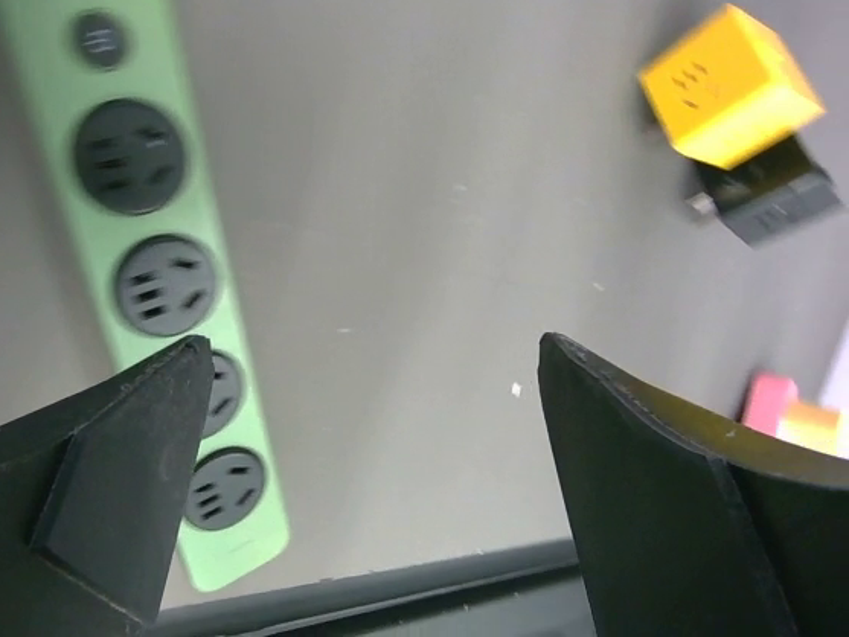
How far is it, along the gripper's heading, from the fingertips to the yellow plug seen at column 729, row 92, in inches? 7.9in.
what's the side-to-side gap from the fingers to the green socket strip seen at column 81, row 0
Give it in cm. Left 8.4cm.
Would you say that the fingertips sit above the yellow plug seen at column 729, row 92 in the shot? No.
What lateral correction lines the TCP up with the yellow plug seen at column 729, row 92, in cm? Right 19.2cm.
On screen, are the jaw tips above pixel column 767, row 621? Yes.
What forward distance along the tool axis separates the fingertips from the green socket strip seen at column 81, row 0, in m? 0.085m.
